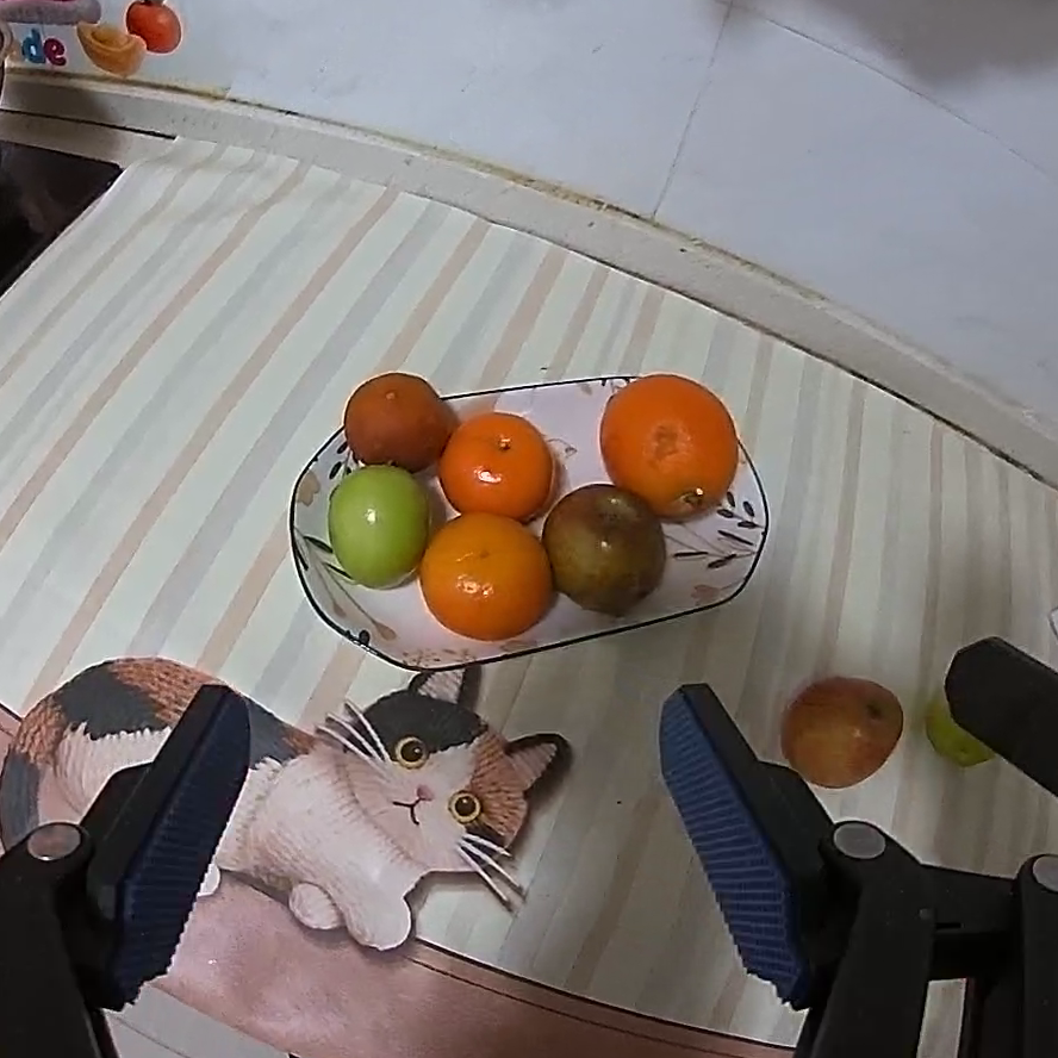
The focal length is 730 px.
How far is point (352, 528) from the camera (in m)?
0.357
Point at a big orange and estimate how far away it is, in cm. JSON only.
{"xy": [667, 436], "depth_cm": 37.3}
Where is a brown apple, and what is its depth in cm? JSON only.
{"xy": [839, 726], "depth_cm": 33.0}
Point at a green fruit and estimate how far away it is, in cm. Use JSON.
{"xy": [375, 511], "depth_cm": 35.6}
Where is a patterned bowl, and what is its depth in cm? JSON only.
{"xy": [714, 548], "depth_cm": 41.7}
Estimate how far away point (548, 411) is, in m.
0.444
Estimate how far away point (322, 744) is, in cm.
35.3
